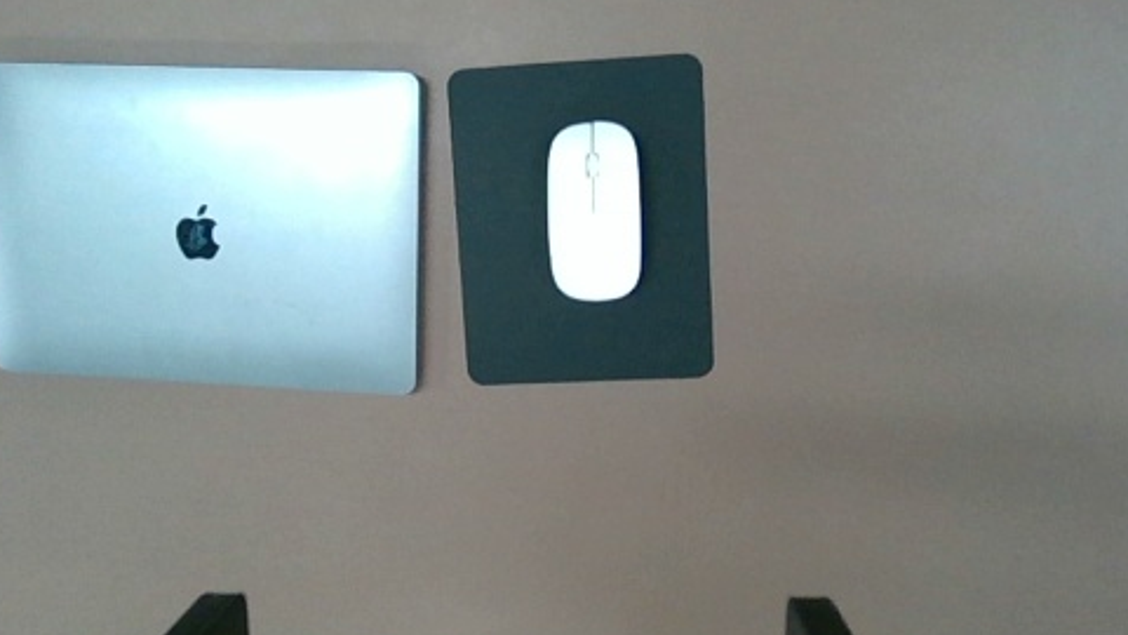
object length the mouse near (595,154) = 11.5 cm
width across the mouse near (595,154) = 5.8 cm
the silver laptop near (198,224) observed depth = 61.2 cm
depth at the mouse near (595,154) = 57.6 cm
